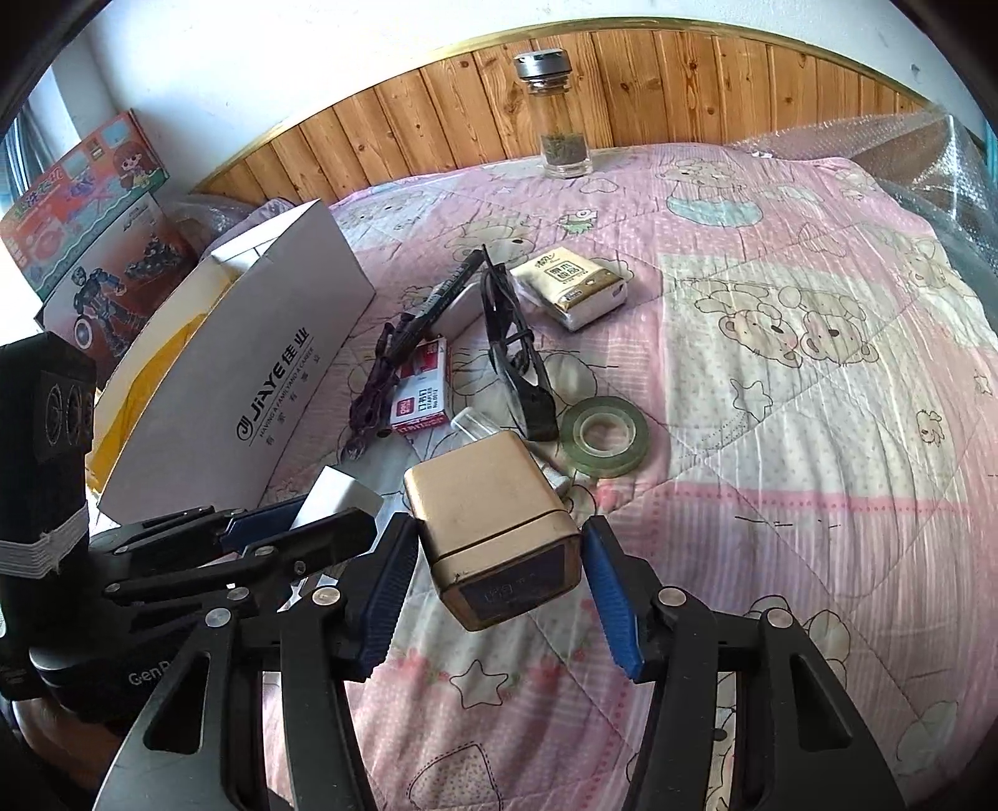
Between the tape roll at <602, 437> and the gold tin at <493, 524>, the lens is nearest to the gold tin.
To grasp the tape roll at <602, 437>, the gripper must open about 0.05 meters.
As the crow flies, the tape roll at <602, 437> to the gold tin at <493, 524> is 0.11 meters.
